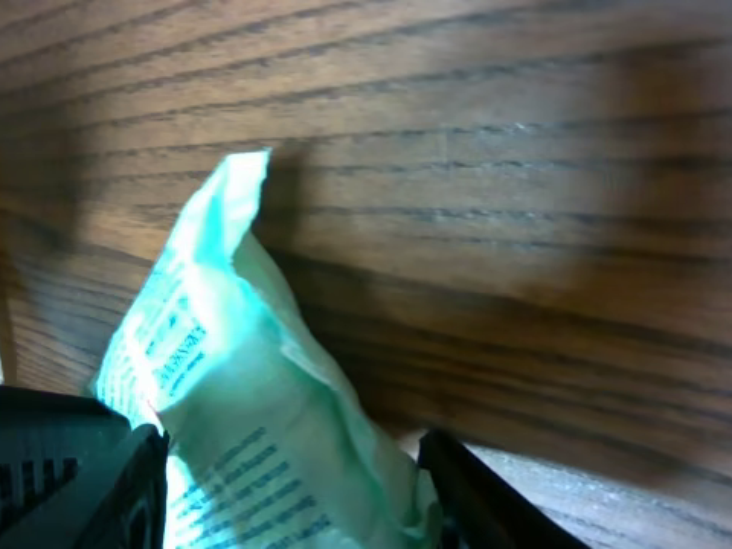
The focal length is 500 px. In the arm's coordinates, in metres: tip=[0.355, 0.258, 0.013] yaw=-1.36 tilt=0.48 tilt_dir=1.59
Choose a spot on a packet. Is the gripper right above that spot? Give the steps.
Packet: pixel (290, 478)
Where the gripper would land: (304, 453)
Error right in the picture: about 0.003 m
Error up in the picture: about 0.003 m
Picture right, in the arm's axes = (cos(yaw), sin(yaw)) = (cos(-1.36), sin(-1.36)) = (0.209, -0.978)
Picture up, in the arm's axes = (-sin(yaw), cos(yaw)) = (0.978, 0.209)
Move = error right * picture right + error up * picture up = 0.003 * (0.209, -0.978) + 0.003 * (0.978, 0.209) = (0.004, -0.002) m
Target = tip + move = (0.355, 0.258) + (0.004, -0.002) = (0.359, 0.256) m
Distance to move = sqrt(0.004^2 + (-0.002)^2) = 0.004 m
Lined up (within 0.02 m)? 0.004 < 0.02, so yes
